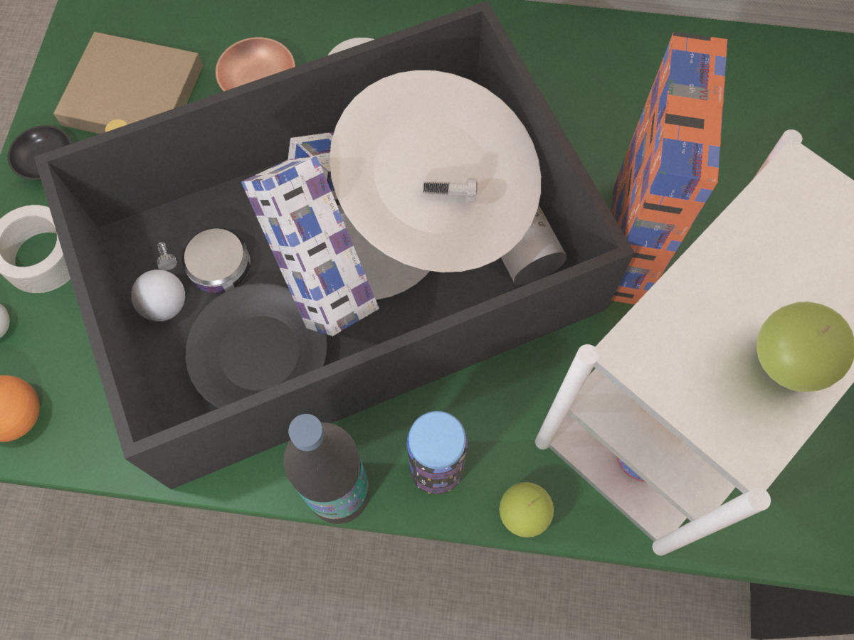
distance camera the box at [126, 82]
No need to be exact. approximately 122 centimeters
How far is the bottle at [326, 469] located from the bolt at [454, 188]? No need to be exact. approximately 39 centimeters
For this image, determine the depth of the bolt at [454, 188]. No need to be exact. approximately 103 centimeters
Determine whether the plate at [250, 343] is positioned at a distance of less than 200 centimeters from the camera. yes
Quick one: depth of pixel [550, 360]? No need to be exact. approximately 110 centimeters
